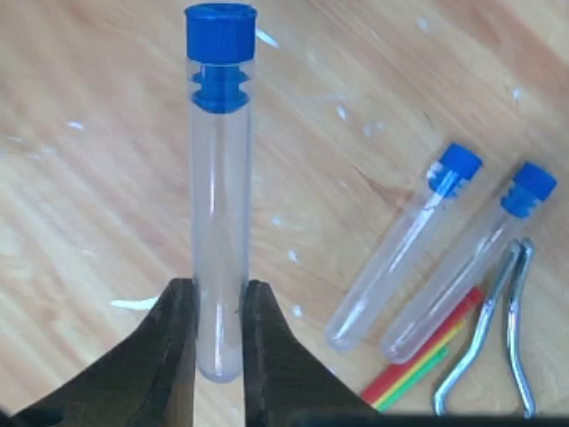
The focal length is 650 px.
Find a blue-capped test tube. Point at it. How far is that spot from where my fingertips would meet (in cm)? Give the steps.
Where the fingertips would meet: at (222, 298), depth: about 14.9 cm
Blue-capped test tube: at (219, 25), depth: about 11.2 cm
Ahead = object depth - fingertip depth = 11.2 - 14.9 = -3.7 cm
Right of the fingertips: about 0.1 cm
Down from the fingertips: about -5.2 cm
Straight-line distance = sqrt(ahead^2 + right^2 + down^2) = sqrt((-3.7)^2 + 0.1^2 + (-5.2)^2) = 6.4 cm
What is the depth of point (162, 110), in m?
0.240
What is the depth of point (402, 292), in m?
0.236
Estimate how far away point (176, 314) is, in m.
0.119
